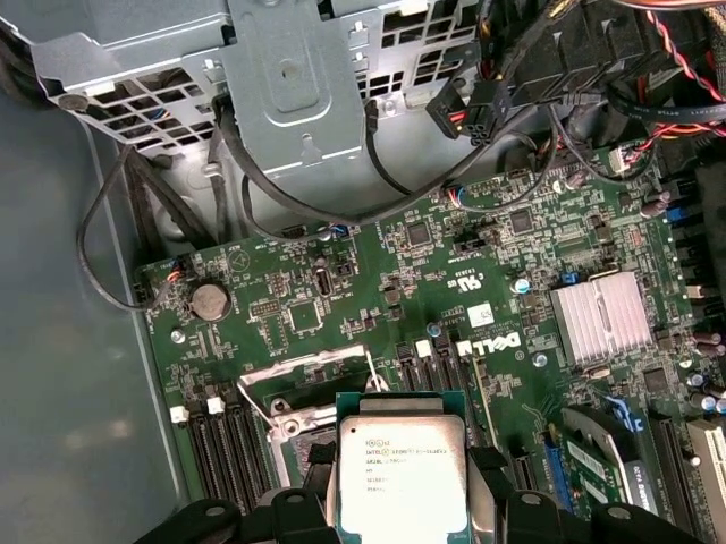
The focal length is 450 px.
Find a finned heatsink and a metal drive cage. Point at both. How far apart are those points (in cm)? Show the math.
Finned heatsink: at (600, 319), depth ≈ 24.2 cm
Metal drive cage: at (306, 103), depth ≈ 17.2 cm
Gap across the image ≈ 17.5 cm
Depth gap = 24.2 - 17.2 = 7.0 cm
Total distance = √(gap across the image² + depth gap²) = √(17.5² + 7.0²) = 18.8 cm
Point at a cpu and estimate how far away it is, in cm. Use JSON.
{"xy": [404, 477], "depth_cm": 14.6}
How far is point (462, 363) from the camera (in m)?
0.250
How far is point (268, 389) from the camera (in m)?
0.252
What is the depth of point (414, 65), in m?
0.233
